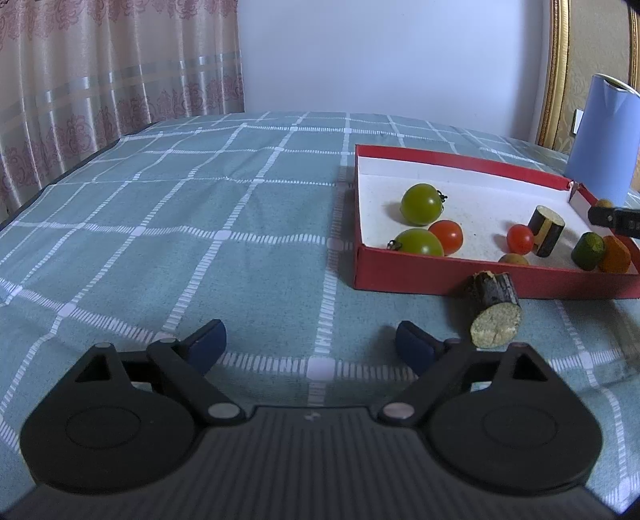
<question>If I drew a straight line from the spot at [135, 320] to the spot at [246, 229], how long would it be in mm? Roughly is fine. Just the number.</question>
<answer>115</answer>
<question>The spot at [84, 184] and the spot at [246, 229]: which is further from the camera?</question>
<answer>spot at [84, 184]</answer>
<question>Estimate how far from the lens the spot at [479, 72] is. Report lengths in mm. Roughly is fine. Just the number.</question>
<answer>781</answer>
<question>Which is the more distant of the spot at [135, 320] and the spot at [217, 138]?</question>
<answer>spot at [217, 138]</answer>
